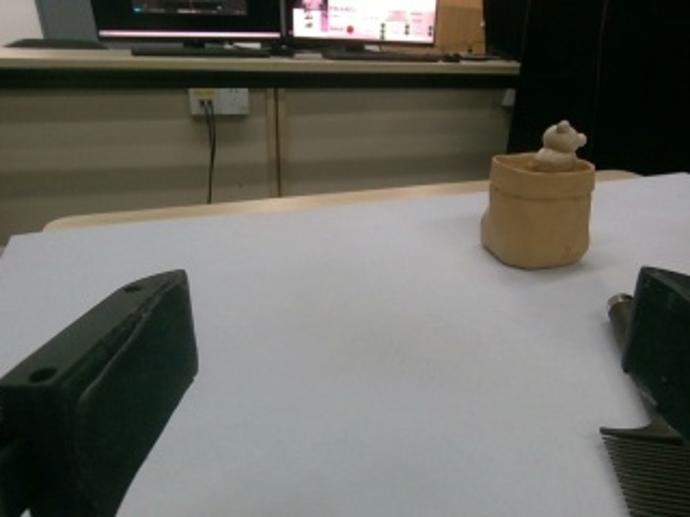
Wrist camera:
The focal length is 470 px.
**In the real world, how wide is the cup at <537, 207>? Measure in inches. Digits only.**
3.0

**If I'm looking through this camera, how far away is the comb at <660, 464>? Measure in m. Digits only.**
0.198

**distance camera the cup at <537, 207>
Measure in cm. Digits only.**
34.0

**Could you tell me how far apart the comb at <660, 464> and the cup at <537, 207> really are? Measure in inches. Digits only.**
7.4

